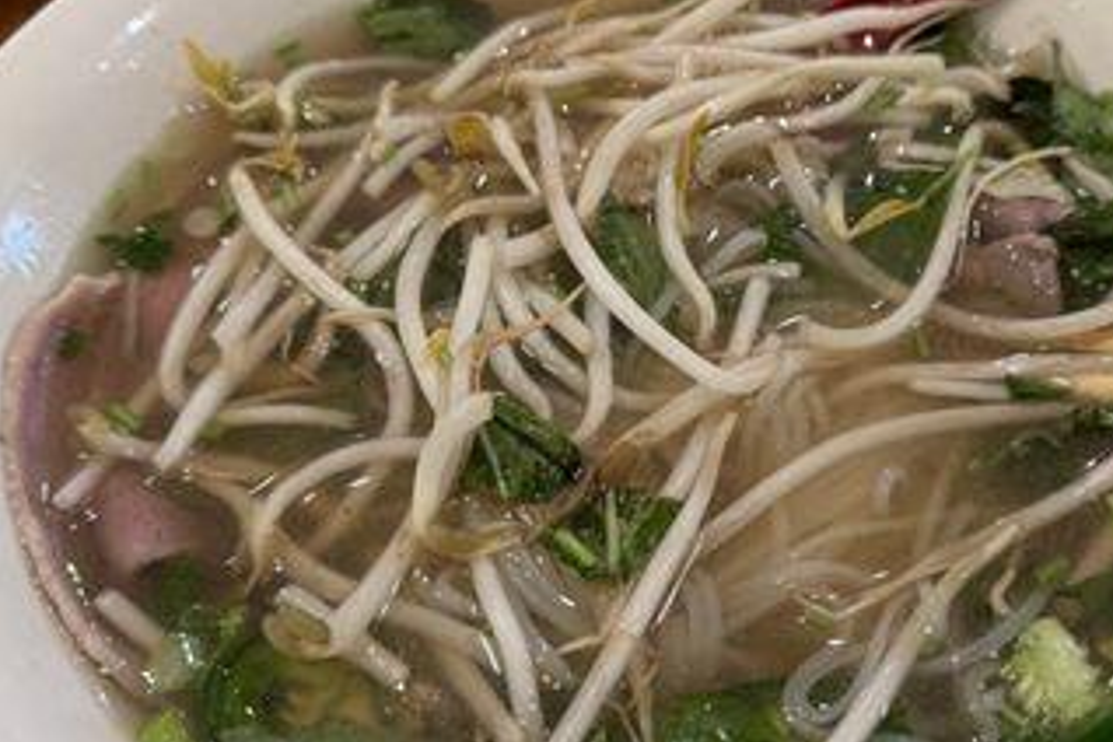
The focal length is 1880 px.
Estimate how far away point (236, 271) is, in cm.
29.0
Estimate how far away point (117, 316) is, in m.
0.286
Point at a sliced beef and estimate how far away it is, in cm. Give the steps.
Location: (43, 446)
Edges: (54, 299), (106, 673)
Apparent size = √((106 - 54)² + (673 - 299)²) = 378 px
True size ≈ 5.4 cm
Distance from the camera = focal length × true size / apparent size = 1880 × 5.4 / 378 = 26.9 cm
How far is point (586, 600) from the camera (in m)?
0.261
